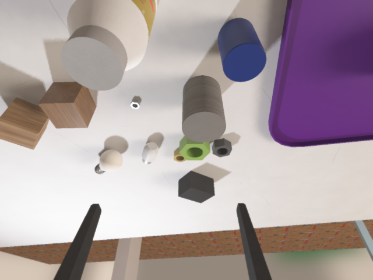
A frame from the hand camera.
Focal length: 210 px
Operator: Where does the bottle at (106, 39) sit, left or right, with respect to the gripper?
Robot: left
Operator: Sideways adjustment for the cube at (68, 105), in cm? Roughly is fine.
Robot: left 11 centimeters
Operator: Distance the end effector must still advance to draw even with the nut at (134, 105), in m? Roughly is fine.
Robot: ~0.16 meters
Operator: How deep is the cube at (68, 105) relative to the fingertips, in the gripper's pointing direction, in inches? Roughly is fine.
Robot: ~5 inches
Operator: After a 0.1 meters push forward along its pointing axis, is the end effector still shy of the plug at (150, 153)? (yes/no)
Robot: yes
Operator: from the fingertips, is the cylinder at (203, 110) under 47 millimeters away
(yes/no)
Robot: no
